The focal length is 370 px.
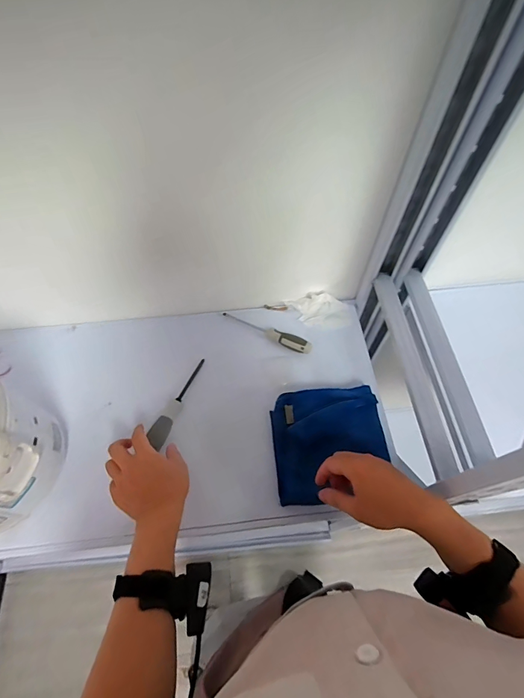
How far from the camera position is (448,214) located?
1.884ft

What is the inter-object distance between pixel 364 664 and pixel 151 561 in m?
0.269

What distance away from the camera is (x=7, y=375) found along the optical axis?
0.668 meters

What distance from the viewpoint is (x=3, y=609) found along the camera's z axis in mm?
1313

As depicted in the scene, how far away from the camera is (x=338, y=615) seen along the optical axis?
12.22 inches

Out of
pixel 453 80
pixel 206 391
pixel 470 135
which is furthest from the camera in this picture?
pixel 206 391

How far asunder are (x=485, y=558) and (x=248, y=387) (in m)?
0.410

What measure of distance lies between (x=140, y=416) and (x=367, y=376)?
41.5cm

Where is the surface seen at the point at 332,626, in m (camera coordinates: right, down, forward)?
(0.058, 0.228, 0.301)

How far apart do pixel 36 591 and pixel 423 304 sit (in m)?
1.657

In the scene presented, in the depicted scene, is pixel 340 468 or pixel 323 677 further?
pixel 340 468

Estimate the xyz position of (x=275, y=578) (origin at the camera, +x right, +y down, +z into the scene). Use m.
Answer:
(0.049, 0.838, 1.337)

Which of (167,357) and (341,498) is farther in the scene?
(167,357)

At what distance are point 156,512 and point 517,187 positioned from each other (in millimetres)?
705

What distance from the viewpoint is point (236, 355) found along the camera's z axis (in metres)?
0.691

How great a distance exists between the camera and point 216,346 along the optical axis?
701mm

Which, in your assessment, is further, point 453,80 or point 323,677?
point 453,80

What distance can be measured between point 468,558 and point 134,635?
355 mm

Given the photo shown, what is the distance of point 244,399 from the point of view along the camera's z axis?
65.6 centimetres

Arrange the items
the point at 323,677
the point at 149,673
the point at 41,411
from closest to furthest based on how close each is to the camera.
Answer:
1. the point at 323,677
2. the point at 149,673
3. the point at 41,411

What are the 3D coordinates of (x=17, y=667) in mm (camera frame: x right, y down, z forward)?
(-851, 1112, 1278)

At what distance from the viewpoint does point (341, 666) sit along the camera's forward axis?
0.858ft

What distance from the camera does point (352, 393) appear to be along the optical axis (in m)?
0.617
